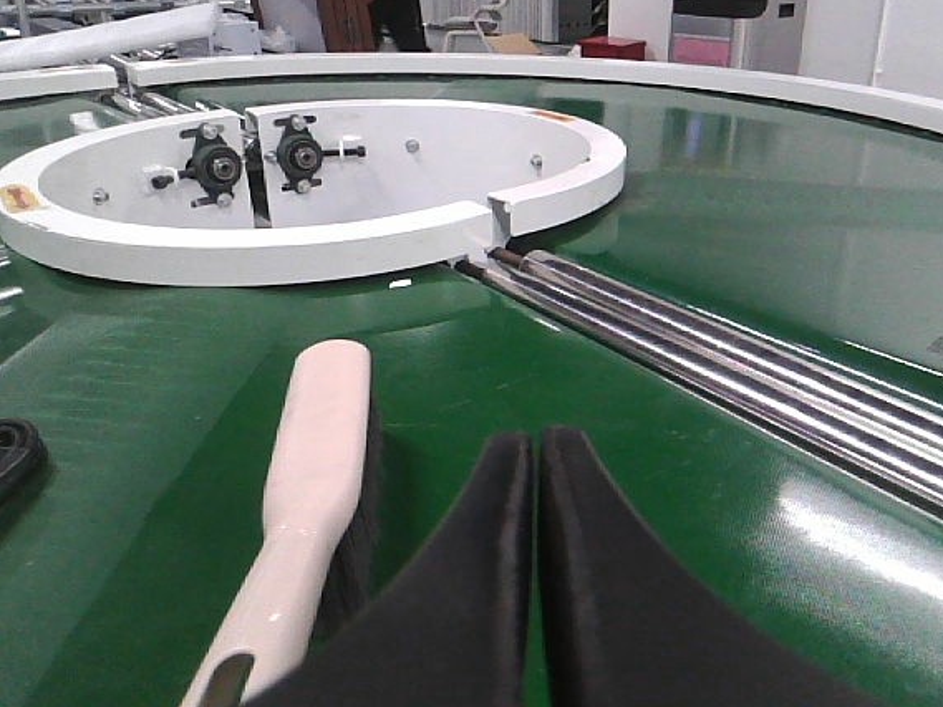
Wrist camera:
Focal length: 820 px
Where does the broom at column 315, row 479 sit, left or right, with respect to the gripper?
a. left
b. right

a

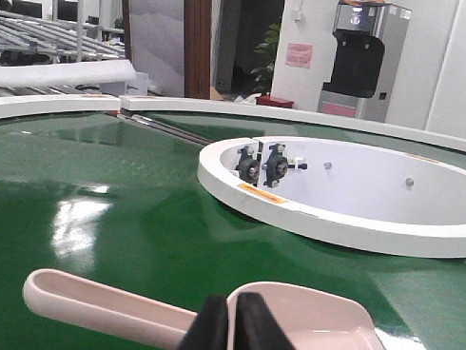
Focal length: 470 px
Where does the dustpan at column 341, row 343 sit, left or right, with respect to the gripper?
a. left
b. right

b

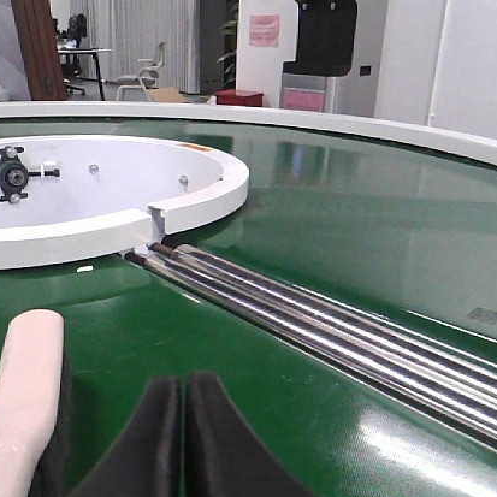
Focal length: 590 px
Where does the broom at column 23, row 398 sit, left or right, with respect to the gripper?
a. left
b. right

a

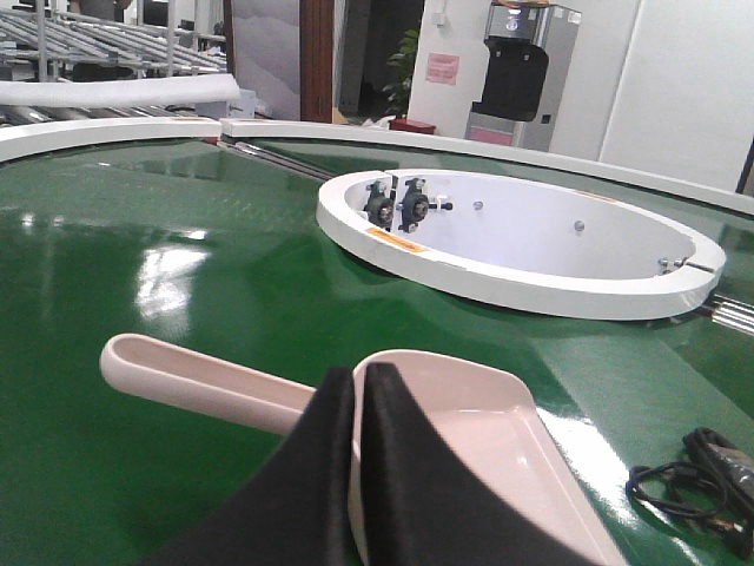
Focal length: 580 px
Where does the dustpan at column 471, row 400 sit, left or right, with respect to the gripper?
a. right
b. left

a

